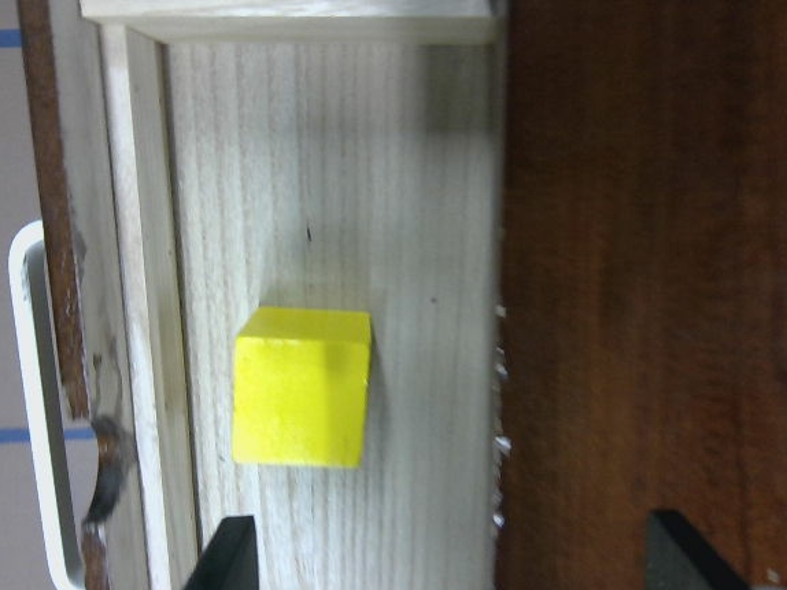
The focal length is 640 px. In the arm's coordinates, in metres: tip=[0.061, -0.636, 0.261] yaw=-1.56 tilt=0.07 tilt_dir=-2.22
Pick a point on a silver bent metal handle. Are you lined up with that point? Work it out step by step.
Silver bent metal handle: at (34, 336)
Spot straight below the gripper: (409, 380)
Error right in the picture ≈ -0.147 m
Error up in the picture ≈ 0.032 m
Picture right, in the arm's axes = (cos(yaw), sin(yaw)) = (cos(-1.56), sin(-1.56)) = (0.011, -1.000)
Picture up, in the arm's axes = (-sin(yaw), cos(yaw)) = (1.000, 0.011)
Move = error right × picture right + error up × picture up = -0.147 × (0.011, -1.000) + 0.032 × (1.000, 0.011) = (0.030, 0.147) m
Target = tip + move = (0.061, -0.636) + (0.030, 0.147) = (0.091, -0.489) m
Length of the move = √(0.030² + 0.147²) = 0.150 m
Lined up (within 0.02 m)? 0.150 ≥ 0.02, so no
